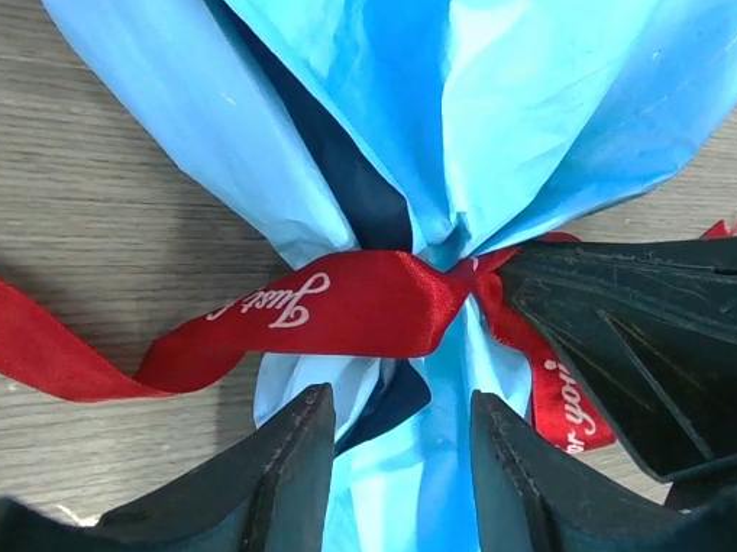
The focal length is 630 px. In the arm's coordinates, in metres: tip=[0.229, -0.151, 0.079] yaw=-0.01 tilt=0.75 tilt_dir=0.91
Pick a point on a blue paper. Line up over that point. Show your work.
Blue paper: pixel (526, 94)
Going straight down, the gripper lands at: (367, 380)
Offset right in the picture ≈ 0.027 m
Offset up in the picture ≈ 0.069 m
Picture right, in the arm's axes = (cos(yaw), sin(yaw)) = (cos(-0.01), sin(-0.01)) = (1.000, -0.010)
Picture up, in the arm's axes = (-sin(yaw), cos(yaw)) = (0.010, 1.000)
Move = offset right × picture right + offset up × picture up = 0.027 × (1.000, -0.010) + 0.069 × (0.010, 1.000) = (0.028, 0.069) m
Target = tip + move = (0.229, -0.151) + (0.028, 0.069) = (0.257, -0.082) m
Length of the move = √(0.028² + 0.069²) = 0.074 m
Lined up before the move (within 0.02 m)? 0.074 ≥ 0.02, so no
